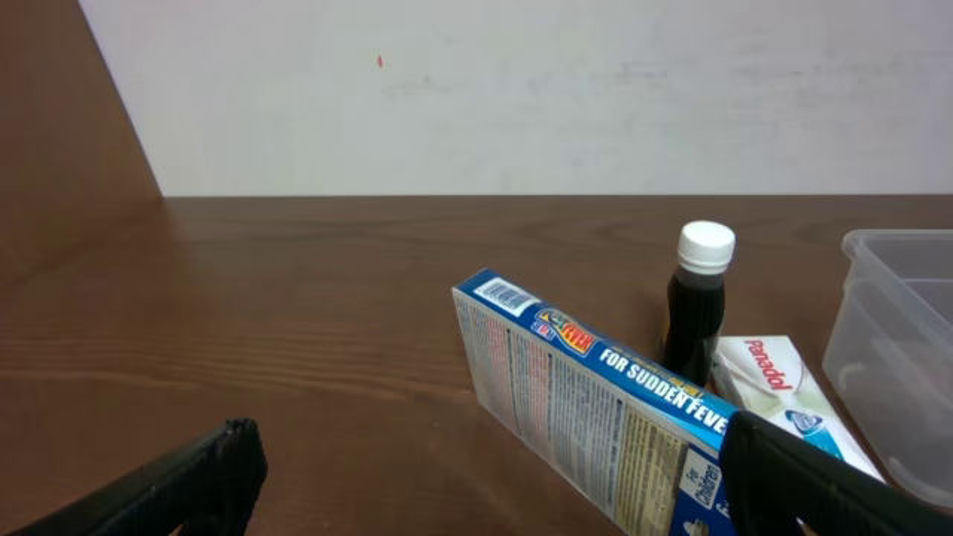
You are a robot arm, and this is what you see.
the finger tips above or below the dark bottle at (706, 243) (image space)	Below
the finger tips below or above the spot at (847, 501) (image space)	Above
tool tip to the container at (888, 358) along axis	5.5 in
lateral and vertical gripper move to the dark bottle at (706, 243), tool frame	5.0 in right, 1.4 in down
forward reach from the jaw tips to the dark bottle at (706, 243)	7.1 in
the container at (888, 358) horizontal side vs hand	Right
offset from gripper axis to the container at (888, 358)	8.7 in right, 3.3 in down
